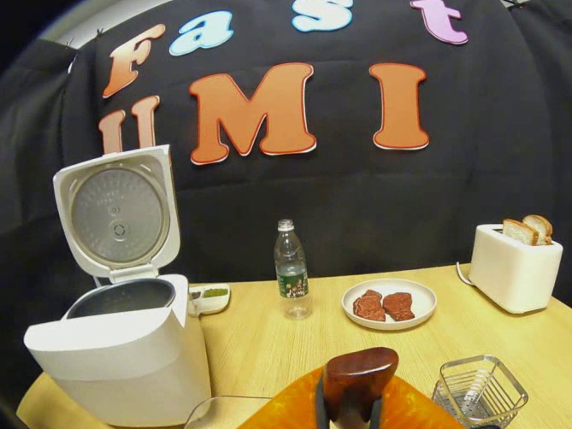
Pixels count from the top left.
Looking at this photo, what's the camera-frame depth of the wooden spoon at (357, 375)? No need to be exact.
7 centimeters
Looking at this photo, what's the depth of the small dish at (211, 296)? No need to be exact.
66 centimeters
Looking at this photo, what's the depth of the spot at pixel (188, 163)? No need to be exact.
75 centimeters
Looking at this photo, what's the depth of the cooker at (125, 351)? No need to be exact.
20 centimeters
